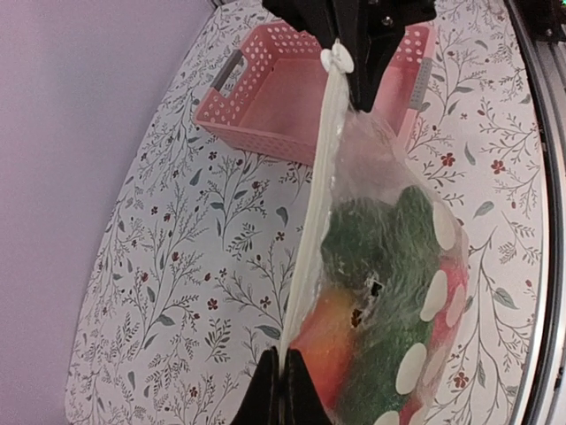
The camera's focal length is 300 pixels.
The left-right offset of the bag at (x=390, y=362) with respect to the end effector is 5 centimeters to the right.
Measured from the camera, the bag is 13 centimeters away.
